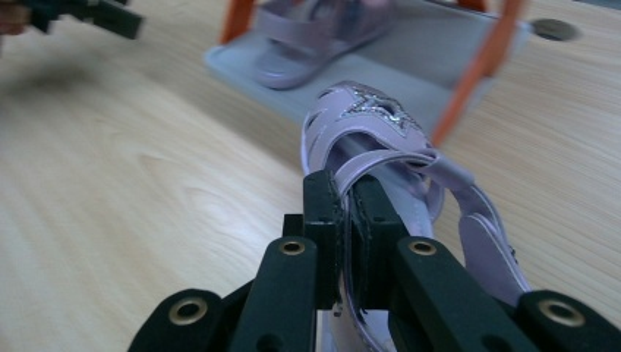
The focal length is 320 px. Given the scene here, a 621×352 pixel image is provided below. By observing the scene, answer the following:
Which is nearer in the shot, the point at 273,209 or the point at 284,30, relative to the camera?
the point at 273,209

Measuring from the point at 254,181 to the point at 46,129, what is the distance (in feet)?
0.660

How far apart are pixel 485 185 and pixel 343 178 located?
16.0cm

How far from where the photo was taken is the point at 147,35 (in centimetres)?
37.2

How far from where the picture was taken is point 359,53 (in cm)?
31.2

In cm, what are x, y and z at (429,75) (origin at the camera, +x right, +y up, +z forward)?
(10.8, 9.0, 28.6)

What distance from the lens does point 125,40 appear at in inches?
14.49

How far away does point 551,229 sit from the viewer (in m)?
0.197

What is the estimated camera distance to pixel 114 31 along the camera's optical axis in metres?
0.280

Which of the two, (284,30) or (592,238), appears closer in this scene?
(592,238)

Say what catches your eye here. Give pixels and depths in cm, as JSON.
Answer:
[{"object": "lilac sandal", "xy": [308, 37], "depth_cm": 25.0}]

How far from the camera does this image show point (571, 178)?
0.720 feet

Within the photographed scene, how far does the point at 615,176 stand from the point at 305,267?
0.264 m

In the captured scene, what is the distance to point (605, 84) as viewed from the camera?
28.1cm

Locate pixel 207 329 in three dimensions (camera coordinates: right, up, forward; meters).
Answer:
(-0.017, -0.025, 0.052)

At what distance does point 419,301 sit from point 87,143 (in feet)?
0.966

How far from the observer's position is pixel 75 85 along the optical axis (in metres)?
0.316

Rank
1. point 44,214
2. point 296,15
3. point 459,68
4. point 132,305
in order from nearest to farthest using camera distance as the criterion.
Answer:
point 132,305, point 44,214, point 296,15, point 459,68
